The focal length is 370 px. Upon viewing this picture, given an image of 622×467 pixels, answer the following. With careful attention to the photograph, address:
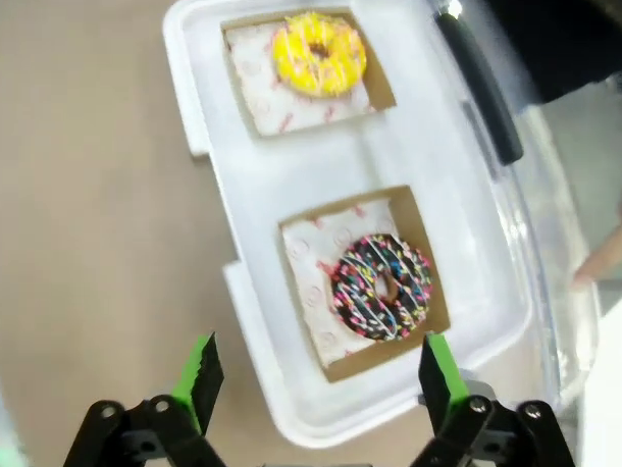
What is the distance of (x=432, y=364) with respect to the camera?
12.4 cm

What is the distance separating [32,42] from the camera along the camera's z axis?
28.4cm

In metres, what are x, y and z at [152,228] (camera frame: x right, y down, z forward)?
(-0.138, -0.004, 0.301)

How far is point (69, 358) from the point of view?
26.4 cm

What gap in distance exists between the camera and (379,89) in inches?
13.73

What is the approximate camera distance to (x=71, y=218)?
0.923 feet

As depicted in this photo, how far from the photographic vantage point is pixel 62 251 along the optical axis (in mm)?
275

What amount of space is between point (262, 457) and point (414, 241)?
25.0 cm

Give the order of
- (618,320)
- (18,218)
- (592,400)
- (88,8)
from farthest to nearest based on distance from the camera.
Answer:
(618,320) → (592,400) → (88,8) → (18,218)

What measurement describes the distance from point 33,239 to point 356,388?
332mm

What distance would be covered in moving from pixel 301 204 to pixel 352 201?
47 mm

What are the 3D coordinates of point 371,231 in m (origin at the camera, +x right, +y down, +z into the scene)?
(0.058, -0.002, 0.348)

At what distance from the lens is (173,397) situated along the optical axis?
10.2cm

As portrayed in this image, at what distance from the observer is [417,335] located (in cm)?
32.0

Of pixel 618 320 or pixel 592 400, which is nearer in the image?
pixel 592 400

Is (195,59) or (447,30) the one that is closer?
(447,30)

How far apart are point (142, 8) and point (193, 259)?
0.284 metres

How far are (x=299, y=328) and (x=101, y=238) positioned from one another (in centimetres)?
19.3

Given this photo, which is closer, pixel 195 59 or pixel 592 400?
pixel 195 59

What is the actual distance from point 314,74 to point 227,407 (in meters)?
0.316

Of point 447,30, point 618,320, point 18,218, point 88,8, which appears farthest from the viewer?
point 618,320

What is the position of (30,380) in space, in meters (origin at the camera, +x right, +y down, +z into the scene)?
(-0.258, 0.133, 0.248)

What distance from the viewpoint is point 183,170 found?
1.033 ft
